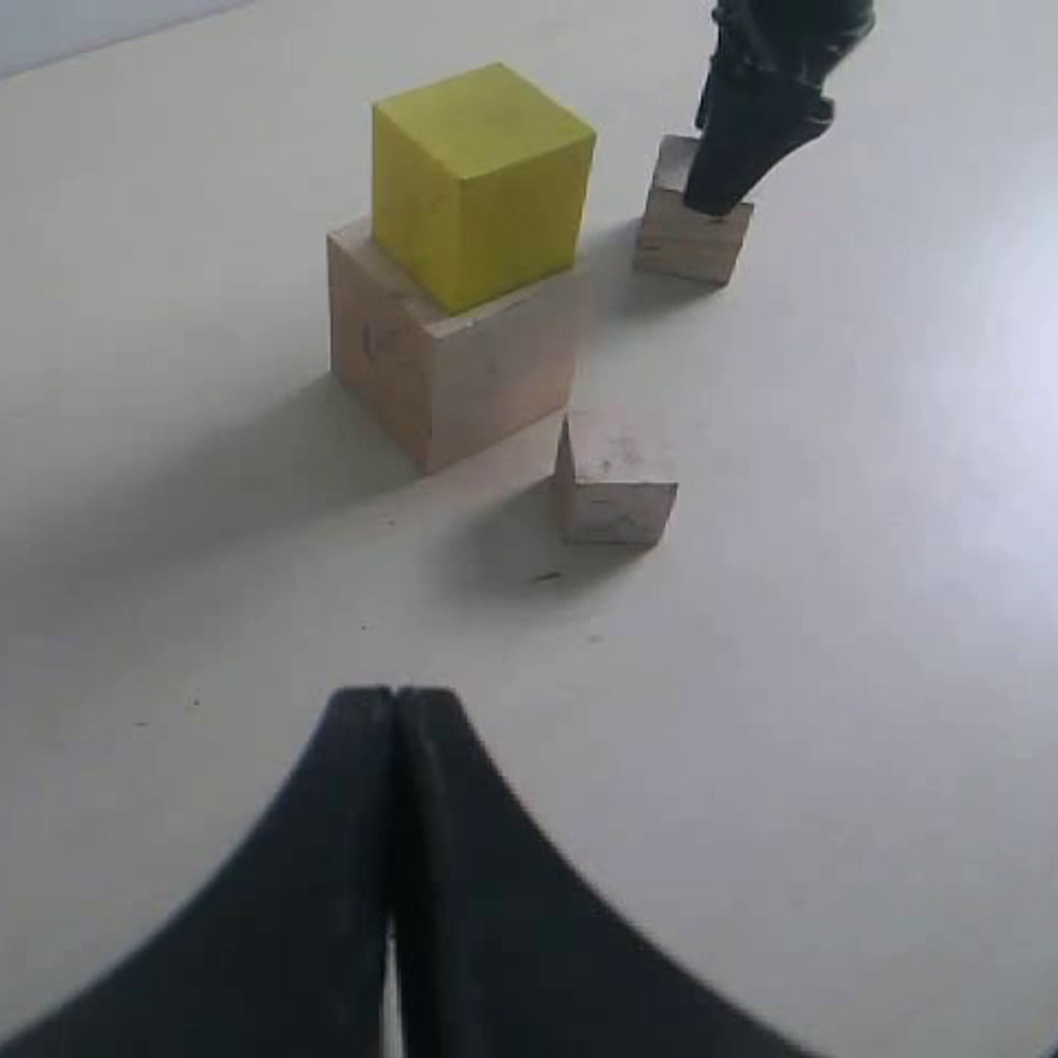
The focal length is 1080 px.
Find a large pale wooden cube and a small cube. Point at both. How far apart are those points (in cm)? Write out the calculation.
Large pale wooden cube: pixel (452, 384), depth ≈ 43.5 cm
Small cube: pixel (613, 490), depth ≈ 42.2 cm
Difference across the image ≈ 7.5 cm
Depth difference = 43.5 − 42.2 = 1.3 cm
Distance = √(difference across the image² + depth difference²) = √(7.5² + 1.3²) = 7.6 cm
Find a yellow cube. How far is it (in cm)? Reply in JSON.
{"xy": [481, 164], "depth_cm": 37.8}
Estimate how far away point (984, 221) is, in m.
0.60
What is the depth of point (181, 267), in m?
0.56
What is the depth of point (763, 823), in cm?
37.1
